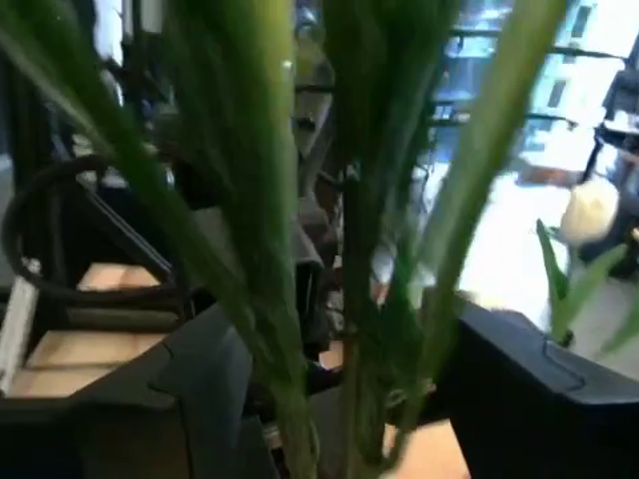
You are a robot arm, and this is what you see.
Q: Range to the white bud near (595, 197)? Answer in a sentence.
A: The depth is 28.9 centimetres.
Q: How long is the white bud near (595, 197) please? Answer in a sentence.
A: That's around 4.8 centimetres.
